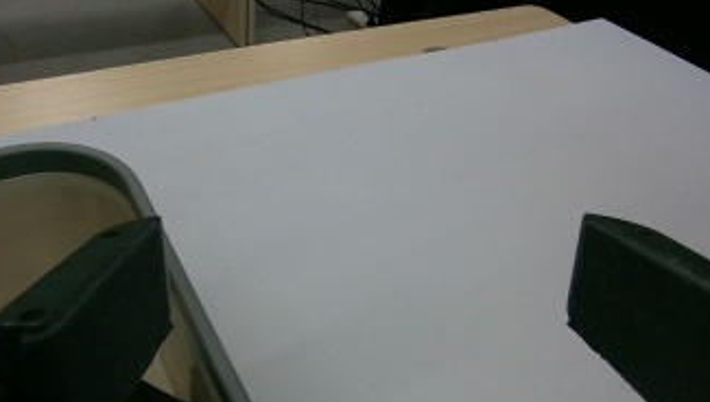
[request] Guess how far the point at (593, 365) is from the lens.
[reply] Approx. 24.8 cm.
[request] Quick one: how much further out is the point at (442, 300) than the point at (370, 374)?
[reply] Approx. 3.9 cm.
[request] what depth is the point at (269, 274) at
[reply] Approx. 25.3 cm.
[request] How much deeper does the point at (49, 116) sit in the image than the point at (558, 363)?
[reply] Approx. 10.6 cm.
